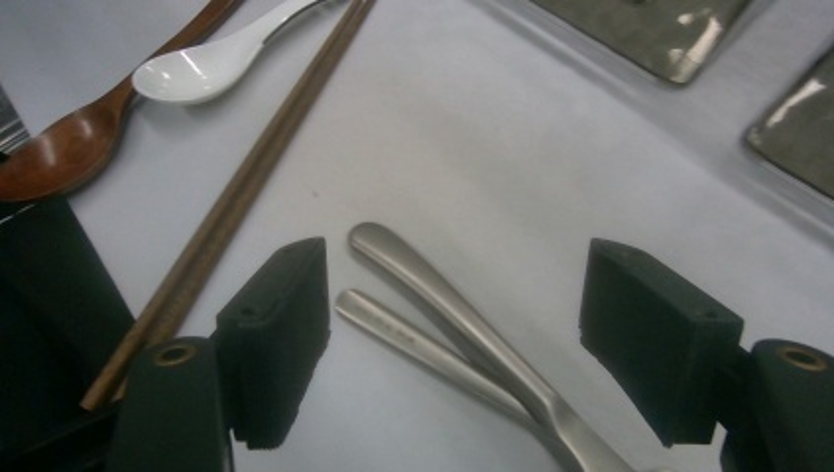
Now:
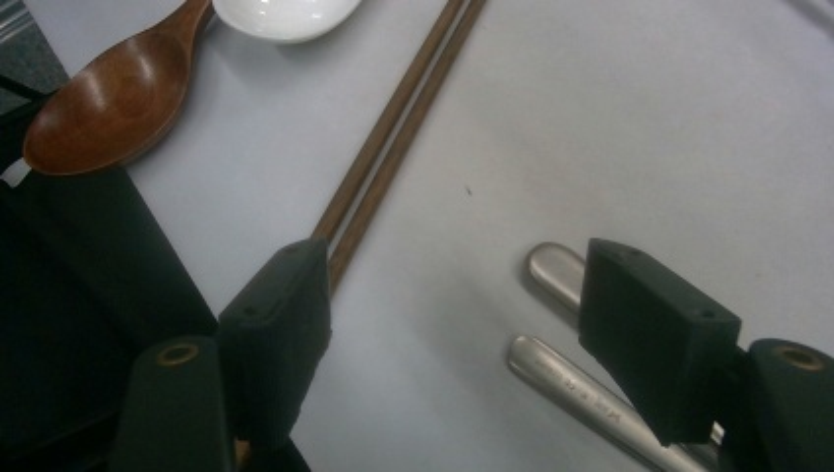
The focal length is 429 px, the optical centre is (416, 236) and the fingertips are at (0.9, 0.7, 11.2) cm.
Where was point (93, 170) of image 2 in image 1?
[41, 196]
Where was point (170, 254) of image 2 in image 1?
[94, 260]
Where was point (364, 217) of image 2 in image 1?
[236, 218]
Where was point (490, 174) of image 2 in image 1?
[331, 181]
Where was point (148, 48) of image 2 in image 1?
[90, 115]
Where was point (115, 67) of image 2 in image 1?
[65, 131]
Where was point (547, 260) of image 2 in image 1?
[367, 234]
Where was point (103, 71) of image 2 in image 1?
[56, 134]
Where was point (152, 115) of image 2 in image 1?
[89, 159]
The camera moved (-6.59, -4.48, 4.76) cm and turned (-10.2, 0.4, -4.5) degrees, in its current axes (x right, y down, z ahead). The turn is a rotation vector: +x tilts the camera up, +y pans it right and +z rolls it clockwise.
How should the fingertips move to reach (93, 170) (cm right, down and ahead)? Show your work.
Match in image 1: (41, 196)
Lens distortion: small
Corrected for the turn = (41, 196) rotated by (10.2, -0.4, 4.5) degrees = (28, 85)
Parallax in y = 85 - 170 = -85 px
Pixels from centre = 85 - 236 = -151 px
Depth = (focal length · move down - pixels from centre · move ahead) / parallax = (429 · (-4.48) - (-151) · 4.76) / (-85) = (-1921.92 - (-718.76)) / (-85) = -1203.16 / (-85) = 14.2 cm
Right of the camera = (x - centre x) · depth / focal length = (93 - 416) · 14.2 / 429 = -10.7 cm
Down from the camera = (y - centre y) · depth / focal length = (170 - 236) · 14.2 / 429 = -2.2 cm
Offset = (right, down, depth) - fingertips = (-10.7, -2.2, 14.2) - (0.9, 0.7, 11.2) = (-11.6, -2.9, 3.0) cm
If I closed now, would that point be between the fingertips? no
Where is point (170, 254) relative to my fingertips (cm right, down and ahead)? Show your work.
Match in image 1: (94, 260)
Lens distortion: small
Corrected for the turn = (94, 260) rotated by (10.2, -0.4, 4.5) degrees = (88, 157)
Parallax in y = 157 - 254 = -97 px
Pixels from centre = 157 - 236 = -79 px
Depth = (focal length · move down - pixels from centre · move ahead) / parallax = (429 · (-4.48) - (-79) · 4.76) / (-97) = (-1921.92 - (-376.04)) / (-97) = -1545.88 / (-97) = 15.9 cm
Right of the camera = (x - centre x) · depth / focal length = (170 - 416) · 15.9 / 429 = -9.1 cm
Down from the camera = (y - centre y) · depth / focal length = (254 - 236) · 15.9 / 429 = 0.7 cm
Offset = (right, down, depth) - fingertips = (-9.1, 0.7, 15.9) - (0.9, 0.7, 11.2) = (-10.0, 0.0, 4.7) cm
If I closed now, would that point be between the fingertips? no
